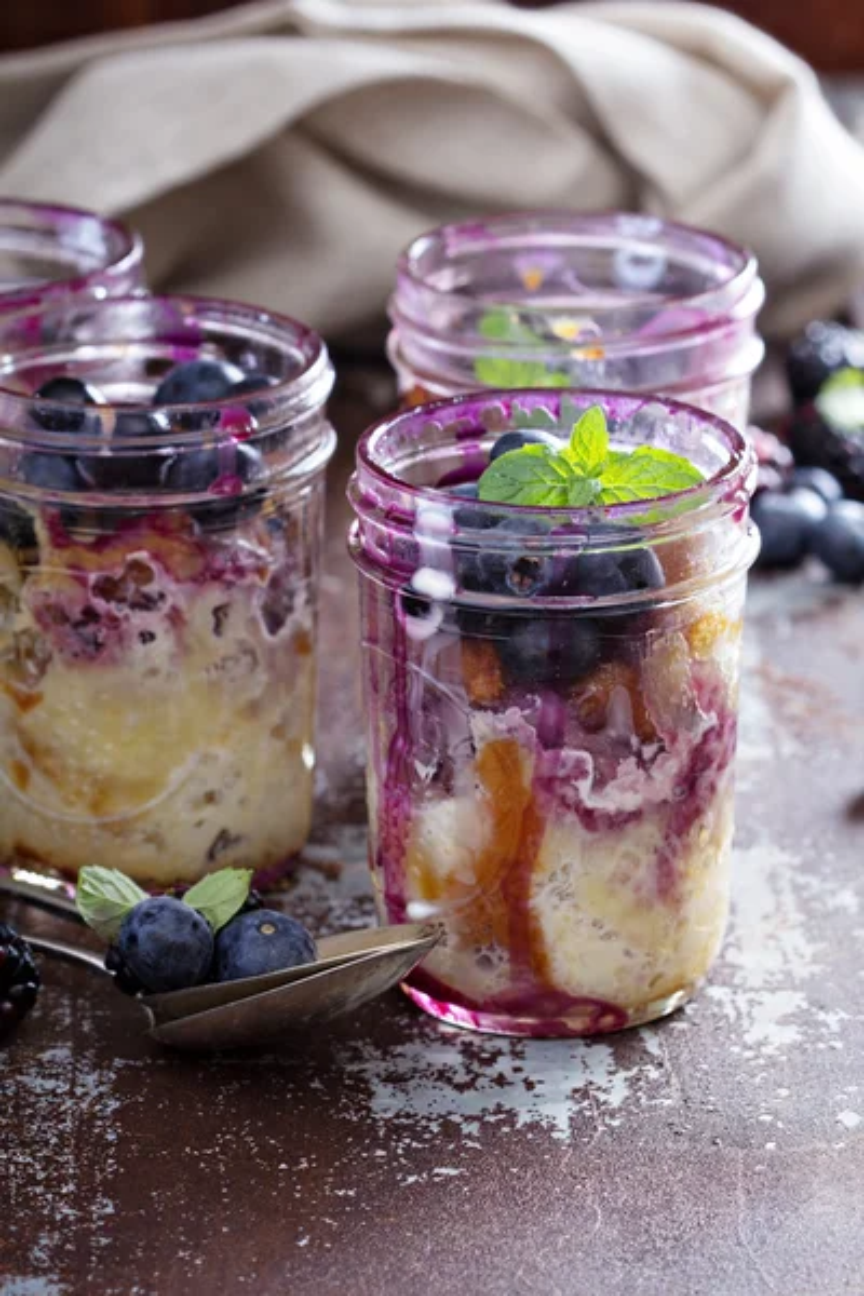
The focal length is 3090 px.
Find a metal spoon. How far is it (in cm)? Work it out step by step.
Location: (277, 999)
Opposite edges: (35, 947), (437, 942)
Span in the image = √((437 − 35)² + (947 − 942)²) = 402 px
Real span ≈ 7.1 cm
Distance from the camera = focal length × real span ÷ span in the image = 3090 × 7.1 ÷ 402 = 54.6 cm
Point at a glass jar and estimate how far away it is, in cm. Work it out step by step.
Location: (554, 716)
Opposite edges: (536, 392), (567, 1031)
Span in the image = √((567 − 536)² + (1031 − 392)²) = 640 px
Real span ≈ 11.3 cm
Distance from the camera = focal length × real span ÷ span in the image = 3090 × 11.3 ÷ 640 = 54.6 cm
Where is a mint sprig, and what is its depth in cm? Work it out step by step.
Location: (586, 471)
Opposite edges: (480, 478), (694, 467)
Span in the image = √((694 − 480)² + (478 − 467)²) = 214 px
Real span ≈ 3.8 cm
Distance from the camera = focal length × real span ÷ span in the image = 3090 × 3.8 ÷ 214 = 54.9 cm
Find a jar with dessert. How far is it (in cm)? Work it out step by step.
Location: (579, 307)
Opposite edges: (394, 303), (757, 312)
Span in the image = √((757 − 394)² + (312 − 303)²) = 363 px
Real span ≈ 7.8 cm
Distance from the camera = focal length × real span ÷ span in the image = 3090 × 7.8 ÷ 363 = 66.4 cm
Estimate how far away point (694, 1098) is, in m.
0.54
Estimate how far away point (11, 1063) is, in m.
0.55
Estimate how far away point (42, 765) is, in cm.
59.7
